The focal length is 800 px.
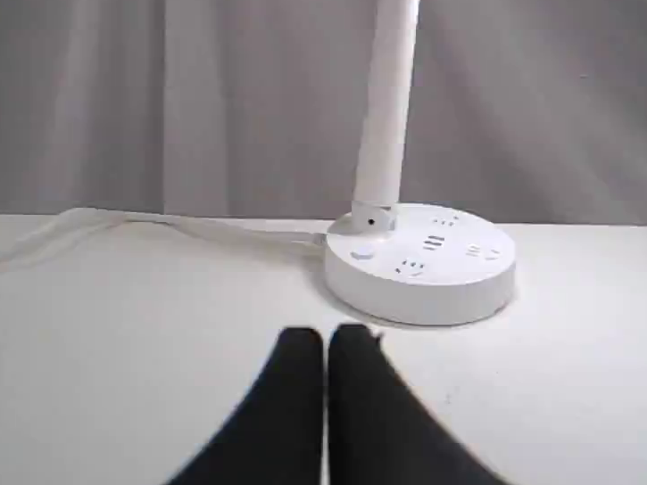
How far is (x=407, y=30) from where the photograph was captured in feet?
1.866

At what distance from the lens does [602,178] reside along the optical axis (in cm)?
161.6

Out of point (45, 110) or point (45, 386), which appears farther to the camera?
point (45, 110)

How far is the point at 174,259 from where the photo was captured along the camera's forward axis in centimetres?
64.7

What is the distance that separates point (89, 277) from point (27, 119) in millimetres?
917

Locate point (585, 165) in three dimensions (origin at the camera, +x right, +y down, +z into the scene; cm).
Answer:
(52.2, -15.4, 160.4)

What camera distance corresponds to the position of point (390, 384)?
99 millimetres

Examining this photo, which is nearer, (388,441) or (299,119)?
(388,441)

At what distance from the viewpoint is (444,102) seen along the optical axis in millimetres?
1525

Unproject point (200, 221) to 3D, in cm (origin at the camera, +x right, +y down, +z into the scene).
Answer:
(-11.0, -1.9, 71.7)

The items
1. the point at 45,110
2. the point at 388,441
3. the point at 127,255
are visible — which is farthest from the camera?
the point at 45,110

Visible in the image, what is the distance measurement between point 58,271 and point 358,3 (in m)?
0.892

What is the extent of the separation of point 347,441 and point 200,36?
136.2 cm

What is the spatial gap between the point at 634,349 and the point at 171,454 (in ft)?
1.023

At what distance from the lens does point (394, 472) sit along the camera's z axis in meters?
0.077

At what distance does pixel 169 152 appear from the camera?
144.9 centimetres

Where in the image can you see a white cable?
(20, 246)

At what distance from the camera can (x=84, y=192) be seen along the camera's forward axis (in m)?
1.460
